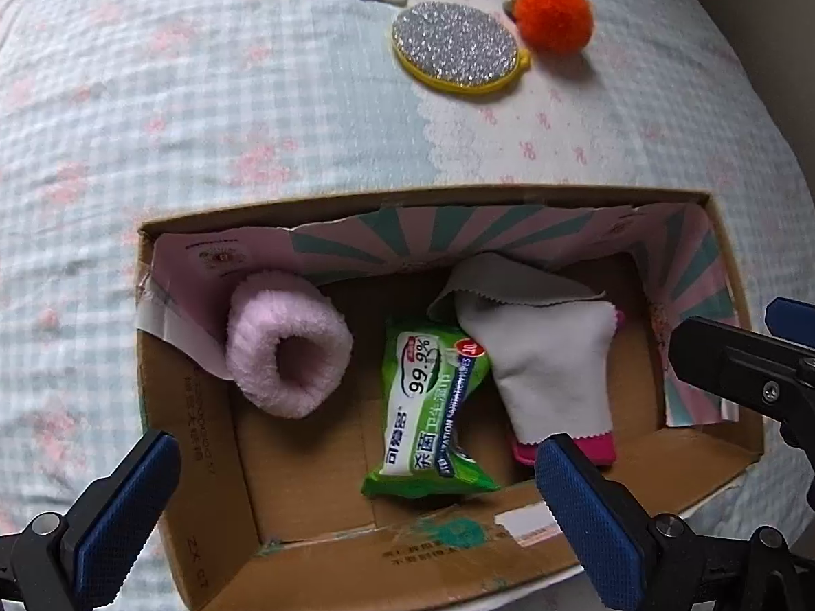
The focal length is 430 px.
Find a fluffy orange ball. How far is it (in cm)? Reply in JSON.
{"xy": [552, 14], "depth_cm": 26.0}
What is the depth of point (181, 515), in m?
0.15
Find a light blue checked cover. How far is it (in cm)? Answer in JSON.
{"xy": [139, 70], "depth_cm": 28.2}
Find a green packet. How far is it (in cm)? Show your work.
Position in the image: (429, 364)
Edges: (425, 322), (430, 494)
Span in pixels = sqrt((430 - 425)^2 + (494 - 322)^2) = 172 px
True span ≈ 9.4 cm
Distance from the camera = focal length * true span / span in pixels = 430 * 9.4 / 172 = 23.5 cm
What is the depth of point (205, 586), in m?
0.15
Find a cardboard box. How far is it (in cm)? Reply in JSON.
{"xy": [273, 535], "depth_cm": 22.7}
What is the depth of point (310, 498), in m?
0.23
